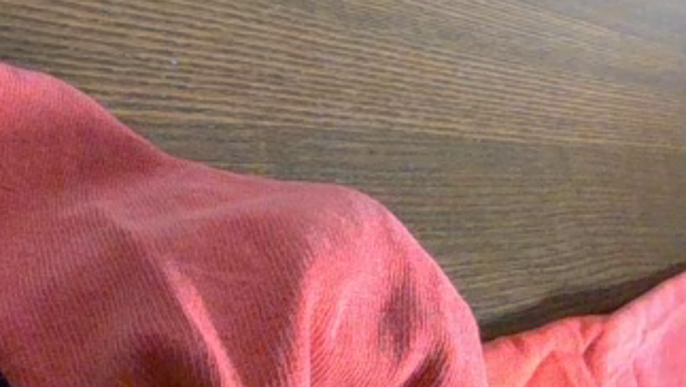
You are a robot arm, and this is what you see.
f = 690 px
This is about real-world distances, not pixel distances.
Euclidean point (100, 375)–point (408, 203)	13.4 cm
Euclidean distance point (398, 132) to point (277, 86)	4.7 cm
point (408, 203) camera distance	21.0 cm
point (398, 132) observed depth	21.6 cm
